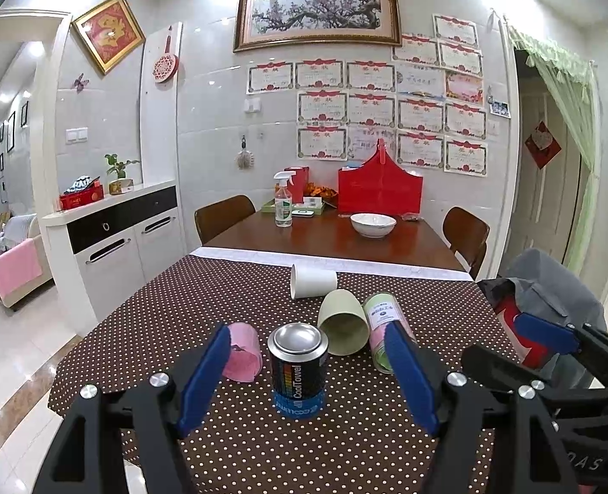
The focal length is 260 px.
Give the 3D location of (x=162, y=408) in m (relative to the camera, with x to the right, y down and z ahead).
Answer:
(-0.043, 0.048, 0.060)

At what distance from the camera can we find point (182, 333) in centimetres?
42.9

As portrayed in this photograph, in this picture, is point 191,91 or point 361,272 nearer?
point 361,272

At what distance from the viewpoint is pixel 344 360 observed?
37.7cm

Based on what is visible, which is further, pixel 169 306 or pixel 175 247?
pixel 175 247

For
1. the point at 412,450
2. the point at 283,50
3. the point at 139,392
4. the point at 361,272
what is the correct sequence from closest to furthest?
the point at 139,392 < the point at 412,450 < the point at 361,272 < the point at 283,50

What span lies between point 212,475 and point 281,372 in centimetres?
15.2

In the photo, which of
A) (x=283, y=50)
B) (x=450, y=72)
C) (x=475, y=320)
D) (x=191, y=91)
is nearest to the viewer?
(x=475, y=320)

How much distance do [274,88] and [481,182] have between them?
4.197 feet

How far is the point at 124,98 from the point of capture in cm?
124.7

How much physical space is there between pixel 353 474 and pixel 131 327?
46.5 centimetres

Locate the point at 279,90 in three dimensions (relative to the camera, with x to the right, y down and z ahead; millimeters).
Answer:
(-139, -877, 1289)

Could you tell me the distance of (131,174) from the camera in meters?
1.489

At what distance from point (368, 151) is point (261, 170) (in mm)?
617

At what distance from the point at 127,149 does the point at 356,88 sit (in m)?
1.491

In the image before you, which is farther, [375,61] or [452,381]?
[375,61]

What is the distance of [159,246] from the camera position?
1.473m

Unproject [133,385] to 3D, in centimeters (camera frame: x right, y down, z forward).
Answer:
(-25.8, 20.5, 29.5)

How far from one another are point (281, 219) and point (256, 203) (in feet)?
1.911

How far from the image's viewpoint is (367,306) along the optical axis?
429 millimetres

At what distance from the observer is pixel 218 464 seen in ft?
0.682

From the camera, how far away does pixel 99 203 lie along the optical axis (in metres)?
0.995

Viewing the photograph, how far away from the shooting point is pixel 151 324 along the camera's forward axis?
1.452 ft
